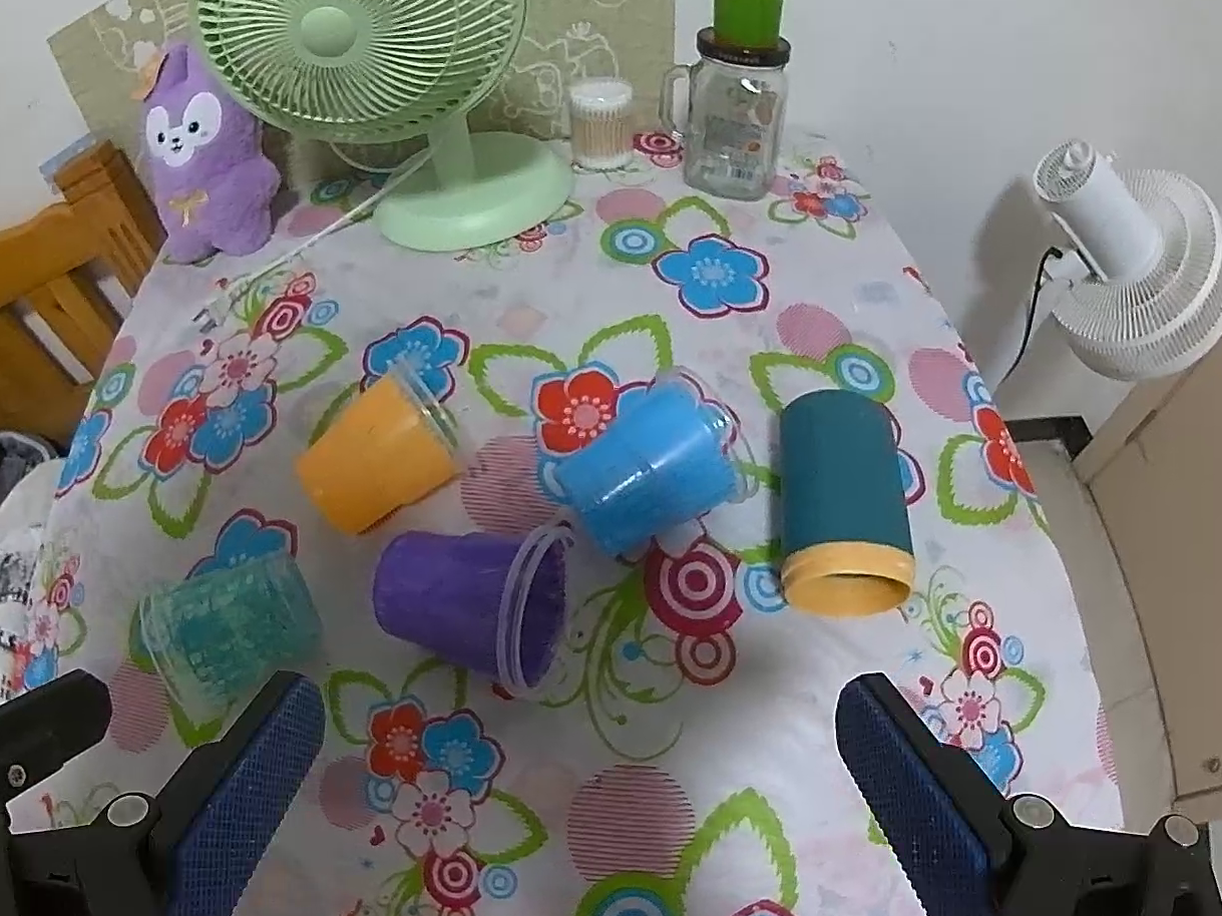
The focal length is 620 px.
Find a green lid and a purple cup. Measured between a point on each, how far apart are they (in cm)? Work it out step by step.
Green lid: pixel (747, 8), depth ≈ 32.8 cm
Purple cup: pixel (480, 596), depth ≈ 24.4 cm
Difference in the image plane ≈ 42.7 cm
Depth difference = 32.8 - 24.4 = 8.4 cm
Distance = √(difference in the image plane² + depth difference²) = √(42.7² + 8.4²) = 43.5 cm
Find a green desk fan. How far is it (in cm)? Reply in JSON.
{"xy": [380, 35], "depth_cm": 26.1}
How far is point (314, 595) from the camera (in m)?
0.323
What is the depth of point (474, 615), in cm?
24.5
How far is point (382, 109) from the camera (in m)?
0.321
